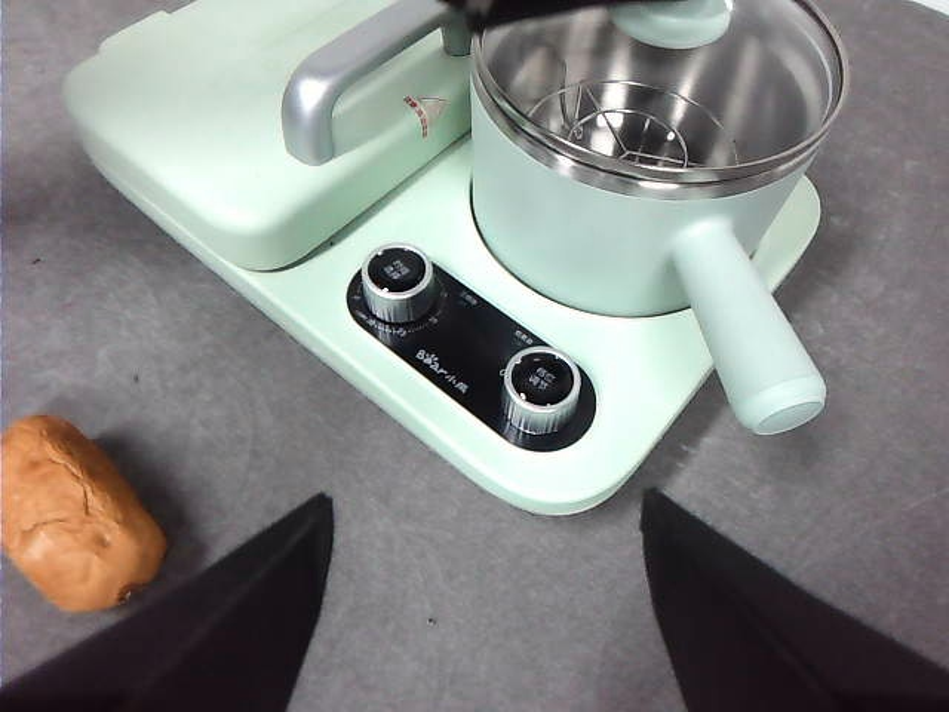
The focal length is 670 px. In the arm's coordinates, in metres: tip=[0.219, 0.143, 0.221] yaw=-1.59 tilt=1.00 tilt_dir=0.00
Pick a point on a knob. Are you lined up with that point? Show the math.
Knob: at (541, 377)
Where the gripper would land, going straight down: (488, 700)
Gap right in the image ≈ 0.022 m
Gap up in the image ≈ 0.110 m
Image right, in the arm's axes = (cos(yaw), sin(yaw)) = (cos(-1.59), sin(-1.59)) = (-0.019, -1.000)
Image up, in the arm's axes = (-sin(yaw), cos(yaw)) = (1.000, -0.019)
Move = gap right * image right + gap up * image up = 0.022 * (-0.019, -1.000) + 0.110 * (1.000, -0.019) = (0.110, -0.024) m
New position = tip + move = (0.219, 0.143) + (0.110, -0.024) = (0.329, 0.119) m
Length of the move = sqrt(0.110^2 + (-0.024)^2) = 0.113 m
Lined up (within 0.02 m)? 0.113 >= 0.02, so no
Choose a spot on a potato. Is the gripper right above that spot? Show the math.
Potato: at (80, 534)
Where the gripper would land, going straight down: (488, 700)
Gap right in the image ≈ -0.167 m
Gap up in the image ≈ 0.051 m
Image right, in the arm's axes = (cos(yaw), sin(yaw)) = (cos(-1.59), sin(-1.59)) = (-0.019, -1.000)
Image up, in the arm's axes = (-sin(yaw), cos(yaw)) = (1.000, -0.019)
Move = gap right * image right + gap up * image up = -0.167 * (-0.019, -1.000) + 0.051 * (1.000, -0.019) = (0.054, 0.166) m
New position = tip + move = (0.219, 0.143) + (0.054, 0.166) = (0.273, 0.309) m
Length of the move = sqrt(0.054^2 + 0.166^2) = 0.175 m
Lined up (within 0.02 m)? 0.175 >= 0.02, so no
